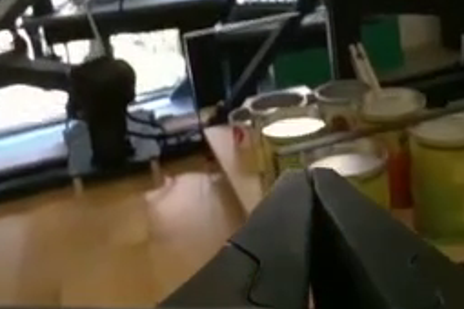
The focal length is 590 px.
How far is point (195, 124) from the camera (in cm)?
91.1
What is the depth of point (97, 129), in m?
0.81
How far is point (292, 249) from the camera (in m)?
0.07
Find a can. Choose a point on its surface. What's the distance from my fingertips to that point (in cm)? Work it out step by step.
Where the fingertips would meet: at (305, 194), depth ≈ 11.0 cm
Can: at (450, 139), depth ≈ 46.4 cm
Forward = object depth − fingertip depth = 46.4 − 11.0 = 35.4 cm
Right of the fingertips ≈ 14.7 cm
Down from the fingertips ≈ 1.9 cm
Distance = √(forward² + right² + down²) = √(35.4² + 14.7² + 1.9²) = 38.4 cm
